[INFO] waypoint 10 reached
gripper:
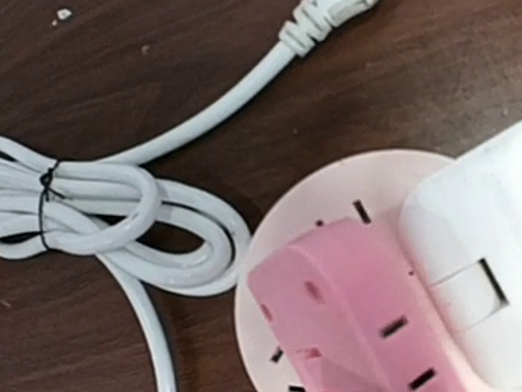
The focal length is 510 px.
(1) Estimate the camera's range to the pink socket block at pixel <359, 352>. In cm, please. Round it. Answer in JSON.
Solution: {"answer_cm": 11}
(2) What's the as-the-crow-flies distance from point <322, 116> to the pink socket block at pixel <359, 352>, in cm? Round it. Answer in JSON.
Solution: {"answer_cm": 9}
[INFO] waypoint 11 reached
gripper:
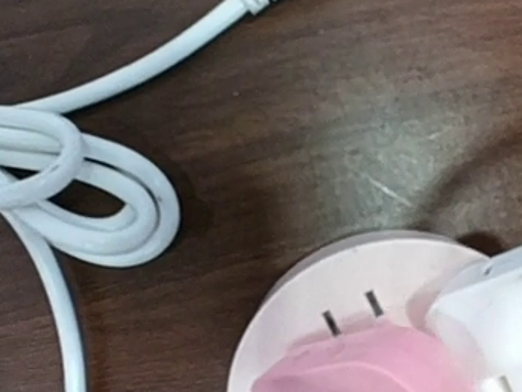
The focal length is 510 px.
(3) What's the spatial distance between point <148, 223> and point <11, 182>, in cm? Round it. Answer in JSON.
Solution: {"answer_cm": 4}
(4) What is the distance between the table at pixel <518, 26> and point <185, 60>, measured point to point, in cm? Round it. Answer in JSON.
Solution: {"answer_cm": 12}
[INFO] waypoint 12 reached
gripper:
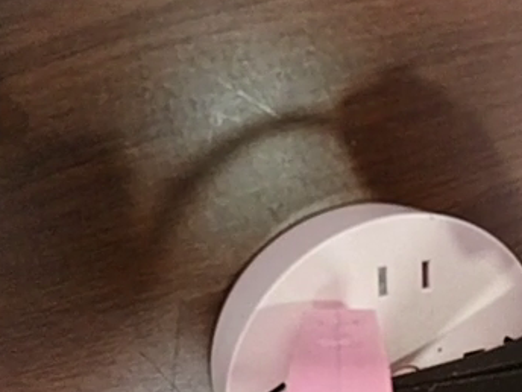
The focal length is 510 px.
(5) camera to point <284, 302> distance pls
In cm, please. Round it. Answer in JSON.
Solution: {"answer_cm": 12}
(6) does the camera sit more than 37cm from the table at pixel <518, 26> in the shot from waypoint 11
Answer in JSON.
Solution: {"answer": false}
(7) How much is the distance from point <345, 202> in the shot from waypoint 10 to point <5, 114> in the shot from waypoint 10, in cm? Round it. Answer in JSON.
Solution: {"answer_cm": 18}
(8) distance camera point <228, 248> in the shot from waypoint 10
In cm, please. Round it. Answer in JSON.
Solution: {"answer_cm": 18}
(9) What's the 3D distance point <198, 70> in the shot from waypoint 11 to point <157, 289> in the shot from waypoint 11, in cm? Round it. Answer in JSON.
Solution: {"answer_cm": 8}
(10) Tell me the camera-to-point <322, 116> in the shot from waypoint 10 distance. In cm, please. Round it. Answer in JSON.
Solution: {"answer_cm": 18}
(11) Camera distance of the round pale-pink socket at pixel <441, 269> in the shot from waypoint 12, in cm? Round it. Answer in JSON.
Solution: {"answer_cm": 13}
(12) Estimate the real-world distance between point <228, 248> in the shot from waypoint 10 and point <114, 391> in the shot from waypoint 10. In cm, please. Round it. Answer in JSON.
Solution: {"answer_cm": 9}
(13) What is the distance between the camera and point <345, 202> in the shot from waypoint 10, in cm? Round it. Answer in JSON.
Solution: {"answer_cm": 15}
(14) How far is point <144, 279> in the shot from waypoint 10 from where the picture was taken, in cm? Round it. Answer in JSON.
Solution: {"answer_cm": 19}
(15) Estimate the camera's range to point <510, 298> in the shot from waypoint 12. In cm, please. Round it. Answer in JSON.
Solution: {"answer_cm": 13}
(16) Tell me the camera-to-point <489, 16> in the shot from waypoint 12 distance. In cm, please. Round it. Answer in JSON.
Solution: {"answer_cm": 16}
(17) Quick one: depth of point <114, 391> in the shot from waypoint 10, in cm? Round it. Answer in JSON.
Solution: {"answer_cm": 21}
